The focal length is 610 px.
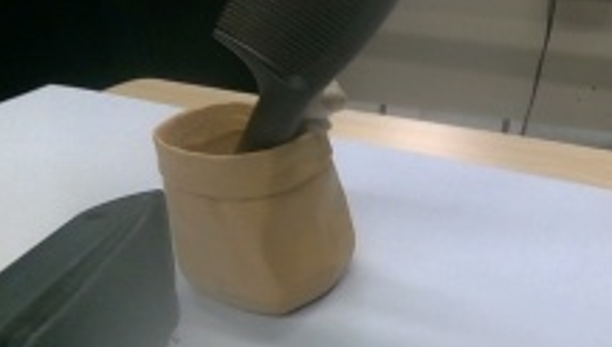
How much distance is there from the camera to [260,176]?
249 mm

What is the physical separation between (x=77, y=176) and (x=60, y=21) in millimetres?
1036

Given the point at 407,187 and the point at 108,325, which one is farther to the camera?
the point at 407,187

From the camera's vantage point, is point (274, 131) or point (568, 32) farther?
point (568, 32)

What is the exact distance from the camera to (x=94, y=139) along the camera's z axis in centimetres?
49.5

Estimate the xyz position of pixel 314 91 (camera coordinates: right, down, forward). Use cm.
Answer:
(0.4, -3.1, 23.2)

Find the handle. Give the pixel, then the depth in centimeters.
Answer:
(277, 111), 24.2 centimeters

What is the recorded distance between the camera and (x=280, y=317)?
10.83 inches

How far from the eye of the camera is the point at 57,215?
0.387 metres

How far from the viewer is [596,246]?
291mm

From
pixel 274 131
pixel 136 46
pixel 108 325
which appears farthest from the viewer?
pixel 136 46

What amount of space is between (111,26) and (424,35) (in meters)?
0.748

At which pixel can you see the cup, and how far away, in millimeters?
(258, 207), 253 millimeters

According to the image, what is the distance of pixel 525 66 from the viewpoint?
4.726 ft

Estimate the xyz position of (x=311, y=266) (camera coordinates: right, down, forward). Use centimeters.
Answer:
(0.4, 4.1, 27.2)

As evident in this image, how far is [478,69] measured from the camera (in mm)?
1518

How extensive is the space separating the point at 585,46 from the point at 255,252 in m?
1.311

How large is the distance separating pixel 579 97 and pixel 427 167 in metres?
1.173

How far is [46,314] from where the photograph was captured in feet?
0.210
